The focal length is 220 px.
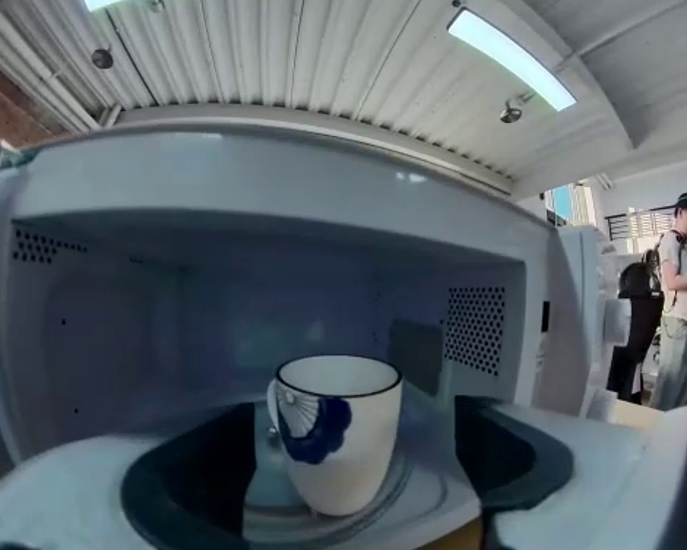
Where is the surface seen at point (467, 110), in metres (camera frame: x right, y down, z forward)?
(1.229, -1.715, 1.829)

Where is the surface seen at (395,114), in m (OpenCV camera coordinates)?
(0.535, -1.725, 2.091)

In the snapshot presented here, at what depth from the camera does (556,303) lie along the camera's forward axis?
0.418 ft

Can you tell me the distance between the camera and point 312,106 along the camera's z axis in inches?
80.89

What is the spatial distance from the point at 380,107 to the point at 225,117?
62.34 inches

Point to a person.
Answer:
(683, 302)

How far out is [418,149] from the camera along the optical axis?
2.421 meters

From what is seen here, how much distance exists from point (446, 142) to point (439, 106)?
0.625 meters

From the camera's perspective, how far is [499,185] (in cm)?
274.1

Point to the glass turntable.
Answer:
(320,514)

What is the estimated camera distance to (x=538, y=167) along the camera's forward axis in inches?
92.34

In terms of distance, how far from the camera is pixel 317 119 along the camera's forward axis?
2152 mm

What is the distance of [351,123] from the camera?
224.0cm

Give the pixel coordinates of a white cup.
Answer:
[335, 430]

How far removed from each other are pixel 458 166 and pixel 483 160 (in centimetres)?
42.8

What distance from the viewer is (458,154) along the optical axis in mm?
2570
